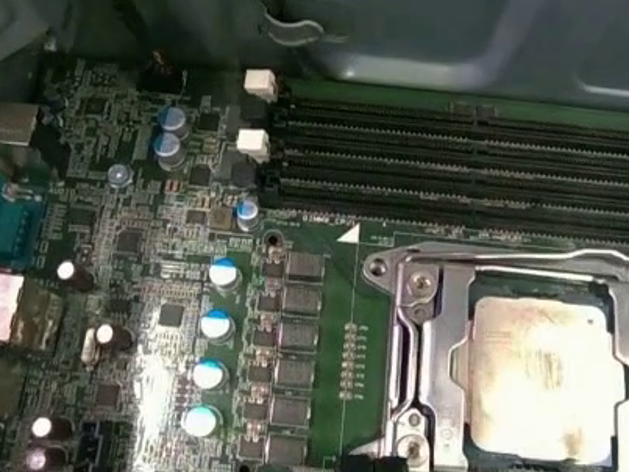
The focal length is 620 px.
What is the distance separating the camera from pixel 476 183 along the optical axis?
19.1cm

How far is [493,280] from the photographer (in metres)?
0.183

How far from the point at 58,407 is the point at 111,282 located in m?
0.037

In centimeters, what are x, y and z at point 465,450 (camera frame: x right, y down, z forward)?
(4.1, 5.9, 16.6)

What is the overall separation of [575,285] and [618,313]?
0.047 ft

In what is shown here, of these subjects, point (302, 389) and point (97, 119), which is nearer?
point (302, 389)

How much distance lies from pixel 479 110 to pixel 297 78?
60 millimetres

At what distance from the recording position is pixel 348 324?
7.06 inches

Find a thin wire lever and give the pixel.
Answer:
(523, 257)

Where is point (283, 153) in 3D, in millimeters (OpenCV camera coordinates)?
(-9, -25, 190)

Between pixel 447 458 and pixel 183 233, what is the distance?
99 millimetres

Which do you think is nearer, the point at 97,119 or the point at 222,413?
the point at 222,413

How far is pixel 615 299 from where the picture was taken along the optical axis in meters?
0.176

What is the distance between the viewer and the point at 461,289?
0.583 feet

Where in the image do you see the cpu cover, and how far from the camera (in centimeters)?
[423, 366], 17.1 centimeters

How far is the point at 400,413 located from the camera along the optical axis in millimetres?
169

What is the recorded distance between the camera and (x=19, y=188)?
18.8 centimetres

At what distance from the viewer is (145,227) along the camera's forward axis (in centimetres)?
18.8

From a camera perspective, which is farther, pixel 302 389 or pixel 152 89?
pixel 152 89
